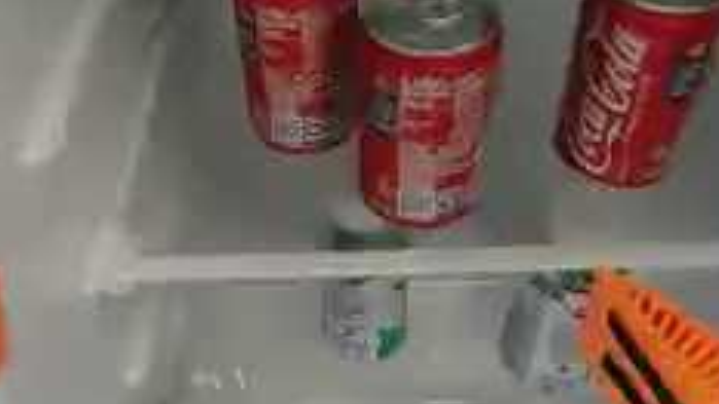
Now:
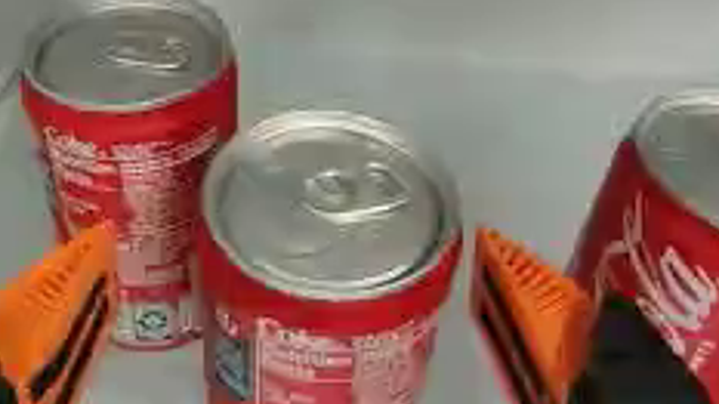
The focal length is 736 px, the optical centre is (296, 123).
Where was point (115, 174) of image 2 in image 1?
[297, 28]
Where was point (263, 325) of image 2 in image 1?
[405, 78]
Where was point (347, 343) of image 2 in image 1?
[451, 83]
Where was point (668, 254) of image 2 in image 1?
[618, 29]
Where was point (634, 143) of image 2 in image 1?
out of view
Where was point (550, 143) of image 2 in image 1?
[558, 10]
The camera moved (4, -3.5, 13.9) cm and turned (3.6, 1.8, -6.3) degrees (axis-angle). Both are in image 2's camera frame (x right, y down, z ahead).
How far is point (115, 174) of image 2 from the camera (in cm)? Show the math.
In image 1: (297, 28)
Lens distortion: small
Without the rotation = (297, 28) rotated by (-3.6, -1.8, 6.3) degrees = (282, 74)
Disparity in x = 282 - 115 = 167 px
Pixels from centre = 282 - 296 = -14 px
Depth = (focal length × move right - pixels from centre × move ahead) / disparity = (736 × 4 - (-14) × 13.9) / 167 = (2944 - (-194.6)) / 167 = 3138.6 / 167 = 18.8 cm
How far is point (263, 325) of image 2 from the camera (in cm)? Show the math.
In image 1: (405, 78)
Lens distortion: small
Without the rotation = (405, 78) rotated by (-3.6, -1.8, 6.3) degrees = (383, 135)
Disparity in y = 135 - 325 = -190 px
Pixels from centre = 135 - 123 = 12 px
Depth = (focal length × move down - pixels from centre × move ahead) / disparity = (736 × (-3.5) - 12 × 13.9) / (-190) = (-2576 - 166.8) / (-190) = -2742.8 / (-190) = 14.4 cm
